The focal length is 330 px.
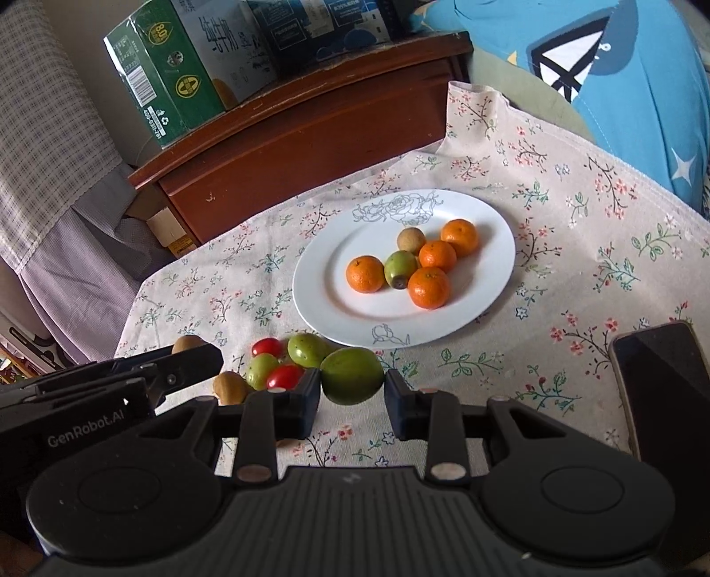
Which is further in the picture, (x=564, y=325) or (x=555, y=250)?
(x=555, y=250)

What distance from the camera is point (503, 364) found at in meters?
0.198

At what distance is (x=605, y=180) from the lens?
0.597 feet

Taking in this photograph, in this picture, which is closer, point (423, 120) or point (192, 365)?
point (192, 365)

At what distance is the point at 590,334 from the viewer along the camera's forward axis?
7.22 inches

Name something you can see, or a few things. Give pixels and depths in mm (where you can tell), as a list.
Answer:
- plate [329,306]: 281 mm
- small brown fruit [409,240]: 279 mm
- kiwi [229,387]: 244 mm
- green fruit [352,375]: 134 mm
- black phone [661,391]

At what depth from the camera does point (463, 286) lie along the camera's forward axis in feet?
0.811

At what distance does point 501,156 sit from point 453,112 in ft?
0.260

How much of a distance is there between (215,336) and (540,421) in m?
0.318

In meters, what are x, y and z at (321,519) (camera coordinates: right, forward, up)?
(-0.005, 0.045, -0.036)

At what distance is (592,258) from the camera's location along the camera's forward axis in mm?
218

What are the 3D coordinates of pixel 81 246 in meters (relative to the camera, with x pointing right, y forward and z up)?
(-0.518, 0.477, 0.100)

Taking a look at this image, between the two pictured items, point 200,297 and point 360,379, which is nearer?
point 360,379

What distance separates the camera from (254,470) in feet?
0.191

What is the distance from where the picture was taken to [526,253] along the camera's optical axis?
0.254 metres

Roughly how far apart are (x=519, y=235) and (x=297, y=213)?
268 millimetres

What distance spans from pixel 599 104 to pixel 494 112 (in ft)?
0.601

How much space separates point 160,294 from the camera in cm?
43.7
